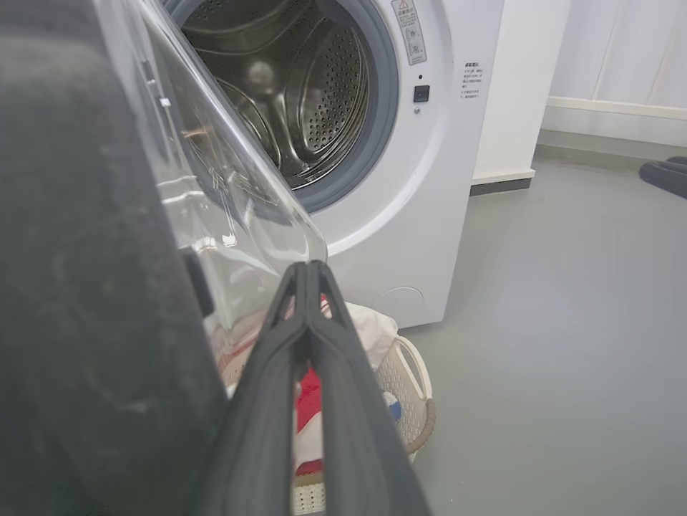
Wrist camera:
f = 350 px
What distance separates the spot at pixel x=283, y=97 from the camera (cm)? 80.3 centimetres.
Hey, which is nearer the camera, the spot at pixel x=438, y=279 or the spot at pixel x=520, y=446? The spot at pixel x=520, y=446.
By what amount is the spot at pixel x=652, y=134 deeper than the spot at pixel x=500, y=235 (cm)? 54.6 centimetres.
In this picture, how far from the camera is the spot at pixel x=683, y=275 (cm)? 91.2 centimetres.
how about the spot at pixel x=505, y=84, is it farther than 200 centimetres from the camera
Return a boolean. False
